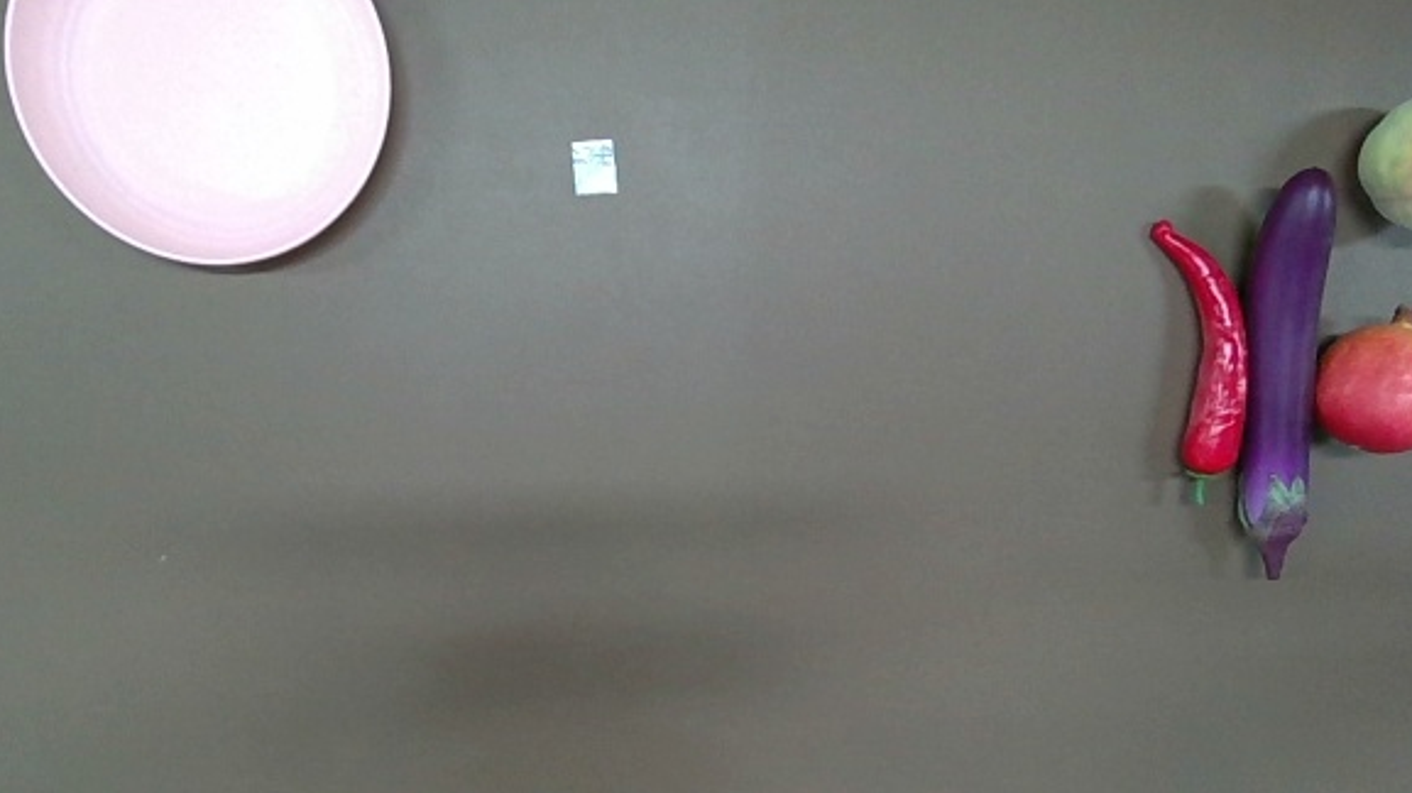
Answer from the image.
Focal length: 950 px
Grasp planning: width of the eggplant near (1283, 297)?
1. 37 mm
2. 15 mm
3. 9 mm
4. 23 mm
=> 1.
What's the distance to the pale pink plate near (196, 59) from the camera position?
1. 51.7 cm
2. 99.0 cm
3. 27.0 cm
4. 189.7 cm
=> 1.
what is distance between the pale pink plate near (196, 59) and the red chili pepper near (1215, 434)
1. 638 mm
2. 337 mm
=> 1.
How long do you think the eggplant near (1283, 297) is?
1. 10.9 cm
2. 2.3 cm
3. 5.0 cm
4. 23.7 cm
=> 4.
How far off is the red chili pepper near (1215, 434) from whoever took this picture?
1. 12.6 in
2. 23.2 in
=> 2.
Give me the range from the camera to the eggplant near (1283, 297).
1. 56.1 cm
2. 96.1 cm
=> 1.
